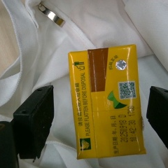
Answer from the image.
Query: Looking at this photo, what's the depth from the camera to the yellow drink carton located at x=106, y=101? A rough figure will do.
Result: About 9 centimetres
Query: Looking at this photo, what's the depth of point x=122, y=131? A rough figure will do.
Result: About 8 centimetres
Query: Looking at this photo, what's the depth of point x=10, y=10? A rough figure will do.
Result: About 13 centimetres
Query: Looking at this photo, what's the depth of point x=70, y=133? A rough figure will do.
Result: About 16 centimetres
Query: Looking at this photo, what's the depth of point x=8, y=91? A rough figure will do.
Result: About 14 centimetres
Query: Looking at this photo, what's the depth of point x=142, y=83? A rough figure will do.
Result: About 20 centimetres
